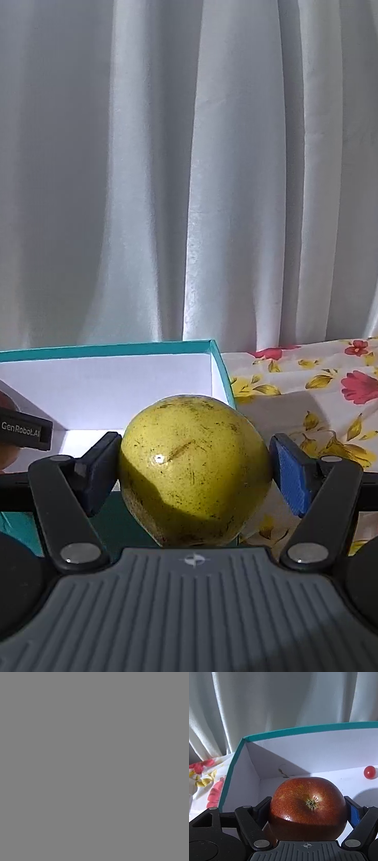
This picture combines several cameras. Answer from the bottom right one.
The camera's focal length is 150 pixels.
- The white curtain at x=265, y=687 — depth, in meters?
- 0.31 m
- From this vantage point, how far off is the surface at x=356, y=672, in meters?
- 0.31 m
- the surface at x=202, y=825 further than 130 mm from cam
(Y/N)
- N
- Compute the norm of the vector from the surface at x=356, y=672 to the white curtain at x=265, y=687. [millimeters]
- 232 mm
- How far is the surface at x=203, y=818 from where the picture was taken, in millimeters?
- 84 mm
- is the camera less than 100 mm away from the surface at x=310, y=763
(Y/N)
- N
